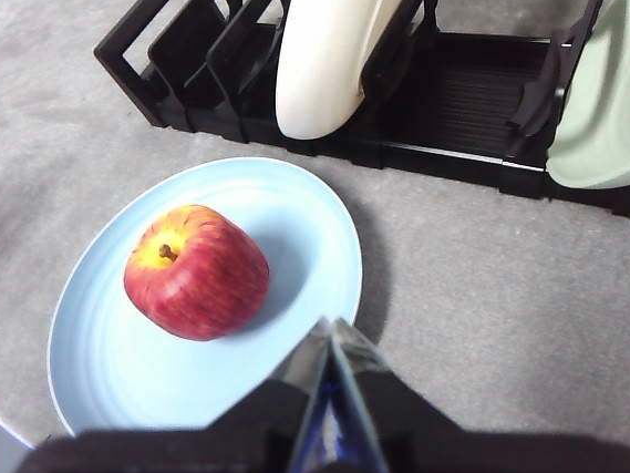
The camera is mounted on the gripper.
the spot at pixel column 51, row 127 z distance from camera:
49 cm
the spot at pixel column 551, row 372 or the spot at pixel column 110, row 38 farther away:
The spot at pixel column 110, row 38
viewer distance to the spot at pixel column 32, row 245:
41 cm
z offset the spot at pixel column 447, row 22 from the spot at pixel column 137, row 472:
34 cm
depth at the spot at pixel column 184, row 20:
38 cm
the spot at pixel column 32, row 245 ↔ the spot at pixel column 184, row 20 distance:
21 cm
